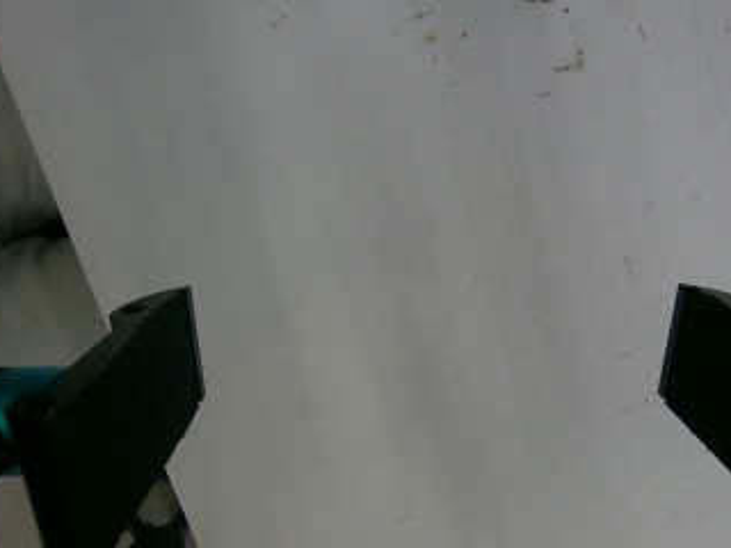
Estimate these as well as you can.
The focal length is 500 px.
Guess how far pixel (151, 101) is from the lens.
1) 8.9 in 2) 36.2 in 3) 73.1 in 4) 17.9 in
1
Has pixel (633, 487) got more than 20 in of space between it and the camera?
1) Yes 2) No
2
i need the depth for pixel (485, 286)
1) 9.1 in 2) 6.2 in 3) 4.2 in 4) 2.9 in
1
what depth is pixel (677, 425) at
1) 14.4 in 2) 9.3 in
2
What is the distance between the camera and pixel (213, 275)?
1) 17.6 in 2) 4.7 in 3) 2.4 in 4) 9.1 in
4
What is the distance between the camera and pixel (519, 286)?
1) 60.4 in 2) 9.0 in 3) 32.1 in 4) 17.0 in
2
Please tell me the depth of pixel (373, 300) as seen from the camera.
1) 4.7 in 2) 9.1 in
2
